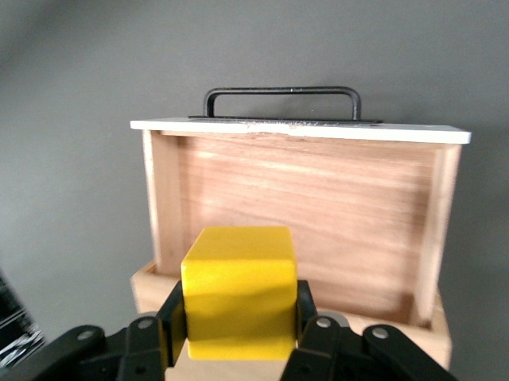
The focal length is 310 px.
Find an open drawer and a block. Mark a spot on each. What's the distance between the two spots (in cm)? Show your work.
Open drawer: at (302, 214), depth ~ 35.9 cm
Block: at (238, 292), depth ~ 13.3 cm
Gap across the image ~ 6.3 cm
Depth gap = 35.9 - 13.3 = 22.6 cm
Total distance = sqrt(gap across the image**2 + depth gap**2) = sqrt(6.3**2 + 22.6**2) = 23.5 cm
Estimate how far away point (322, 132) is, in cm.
26.3
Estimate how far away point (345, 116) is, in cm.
41.6
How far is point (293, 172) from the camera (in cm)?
34.7
